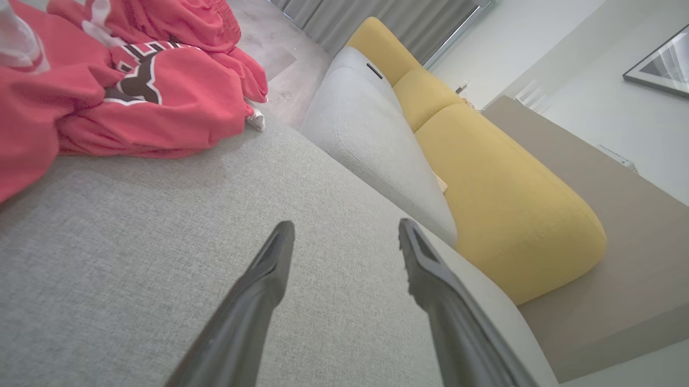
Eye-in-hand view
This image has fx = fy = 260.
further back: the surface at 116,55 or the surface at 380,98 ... surface at 380,98
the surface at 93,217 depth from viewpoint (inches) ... 6.1
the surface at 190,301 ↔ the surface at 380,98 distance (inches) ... 50.5
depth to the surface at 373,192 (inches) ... 19.1
